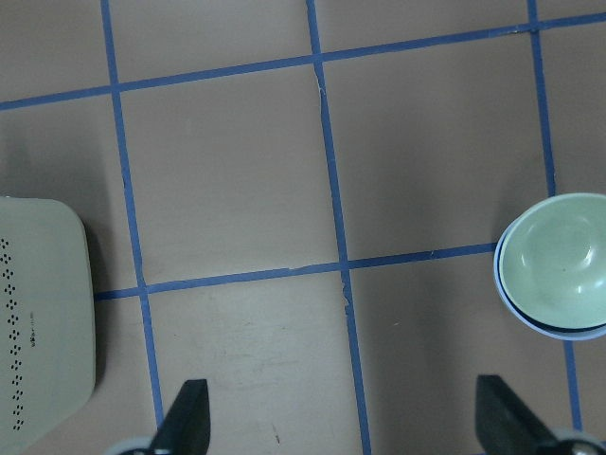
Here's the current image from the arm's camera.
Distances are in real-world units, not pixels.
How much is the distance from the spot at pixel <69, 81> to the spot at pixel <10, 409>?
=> 35.5 cm.
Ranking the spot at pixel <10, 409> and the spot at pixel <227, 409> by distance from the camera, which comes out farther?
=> The spot at pixel <227, 409>.
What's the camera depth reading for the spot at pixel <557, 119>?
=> 48.3 cm.
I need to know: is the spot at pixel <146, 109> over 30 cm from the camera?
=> Yes.
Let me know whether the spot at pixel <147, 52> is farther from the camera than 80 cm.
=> No.
